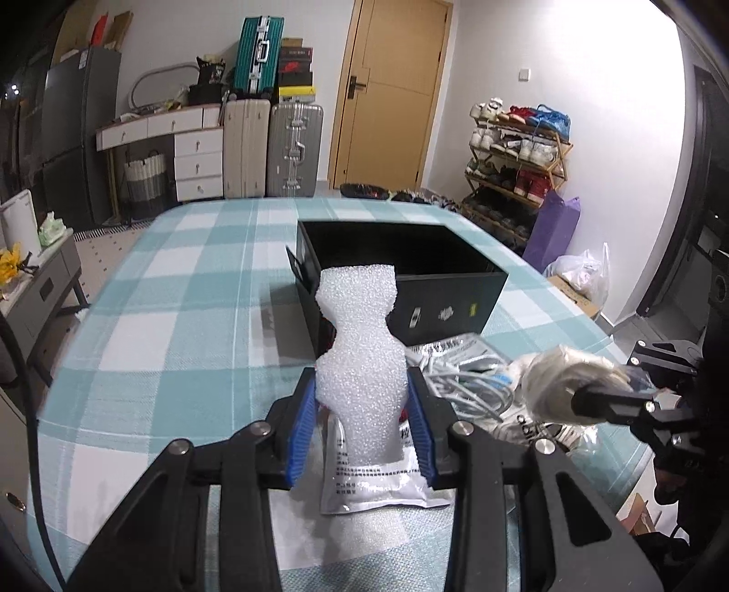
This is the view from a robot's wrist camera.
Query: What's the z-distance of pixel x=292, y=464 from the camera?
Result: Around 68 millimeters.
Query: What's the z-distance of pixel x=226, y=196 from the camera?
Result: Around 1665 millimeters.
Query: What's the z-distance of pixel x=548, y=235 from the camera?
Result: Around 1187 millimeters.
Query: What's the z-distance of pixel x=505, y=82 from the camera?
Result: Around 1381 millimeters.
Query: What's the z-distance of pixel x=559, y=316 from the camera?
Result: Around 339 millimeters.
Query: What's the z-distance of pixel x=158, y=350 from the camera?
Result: Around 192 millimeters.
